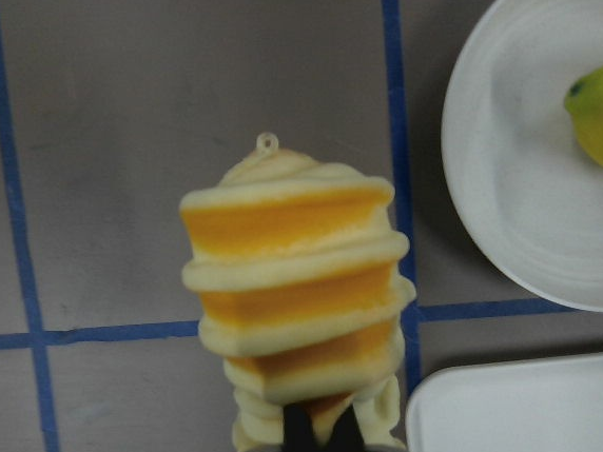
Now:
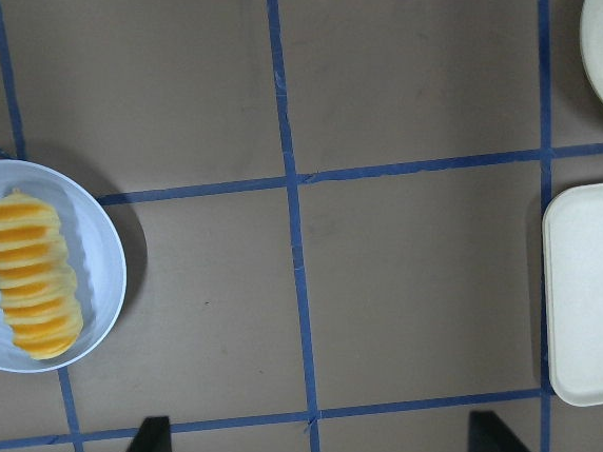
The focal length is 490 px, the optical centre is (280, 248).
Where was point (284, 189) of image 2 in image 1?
[27, 350]
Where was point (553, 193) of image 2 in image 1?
[424, 372]
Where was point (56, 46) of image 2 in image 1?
out of view
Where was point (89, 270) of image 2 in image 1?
out of view
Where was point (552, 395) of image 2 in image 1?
out of view
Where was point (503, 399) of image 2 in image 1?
out of view
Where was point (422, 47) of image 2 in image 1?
[219, 158]
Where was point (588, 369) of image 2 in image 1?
out of view
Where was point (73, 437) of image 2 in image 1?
out of view
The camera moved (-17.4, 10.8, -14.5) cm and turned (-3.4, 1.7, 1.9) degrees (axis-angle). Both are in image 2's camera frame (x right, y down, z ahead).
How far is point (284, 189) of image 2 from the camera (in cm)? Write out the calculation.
Same point in image 1: (27, 350)
Lens distortion: small
With the camera's turn undone = (27, 350) rotated by (3.4, -1.7, -1.9) degrees = (14, 330)
Disparity in x = 14 - 284 = -270 px
Pixels from centre = 14 - 280 = -266 px
Depth = (focal length * move right - pixels from centre * move ahead) / disparity = (490 * (-17.4) - (-266) * (-14.5)) / (-270) = (-8526 - 3857) / (-270) = -12383 / (-270) = 45.9 cm
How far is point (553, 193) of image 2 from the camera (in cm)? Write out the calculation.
Same point in image 1: (424, 372)
Lens distortion: small
With the camera's turn undone = (424, 372) rotated by (3.4, -1.7, -1.9) degrees = (410, 336)
Disparity in x = 410 - 553 = -143 px
Pixels from centre = 410 - 280 = 130 px
Depth = (focal length * move right - pixels from centre * move ahead) / disparity = (490 * (-17.4) - 130 * (-14.5)) / (-143) = (-8526 - (-1885)) / (-143) = -6641 / (-143) = 46.4 cm
